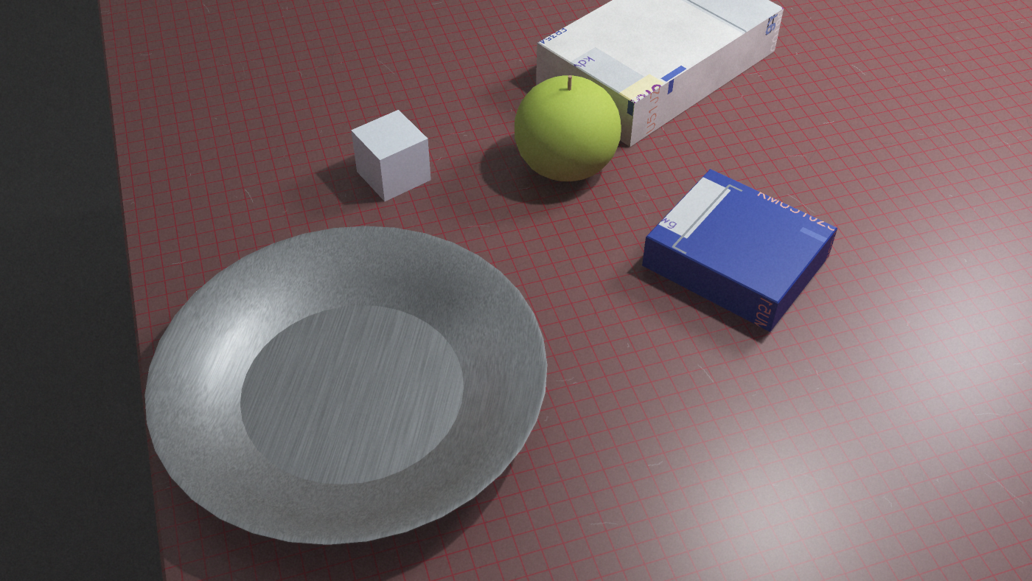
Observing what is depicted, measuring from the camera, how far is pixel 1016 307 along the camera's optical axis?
666 millimetres

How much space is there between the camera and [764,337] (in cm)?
65.0

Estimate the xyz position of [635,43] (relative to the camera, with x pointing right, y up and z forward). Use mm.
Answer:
(85, 176, 779)

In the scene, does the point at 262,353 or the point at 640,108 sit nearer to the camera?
the point at 262,353

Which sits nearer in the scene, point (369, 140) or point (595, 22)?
point (369, 140)

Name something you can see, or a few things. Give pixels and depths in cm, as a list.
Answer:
- plate (346,385): 62.0 cm

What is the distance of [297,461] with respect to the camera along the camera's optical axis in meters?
0.59

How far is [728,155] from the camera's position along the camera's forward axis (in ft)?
2.49

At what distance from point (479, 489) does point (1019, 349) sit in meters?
0.33

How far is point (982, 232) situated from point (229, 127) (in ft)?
1.69

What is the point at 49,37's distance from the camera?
6.475ft

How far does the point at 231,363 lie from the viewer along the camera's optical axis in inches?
24.64

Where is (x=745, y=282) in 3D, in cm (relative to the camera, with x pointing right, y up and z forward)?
(13.5, 0.5, 64.3)

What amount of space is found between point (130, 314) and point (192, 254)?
90.9cm

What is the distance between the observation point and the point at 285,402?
61.2 cm

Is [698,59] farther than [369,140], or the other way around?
[698,59]

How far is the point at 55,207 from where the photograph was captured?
1680 mm
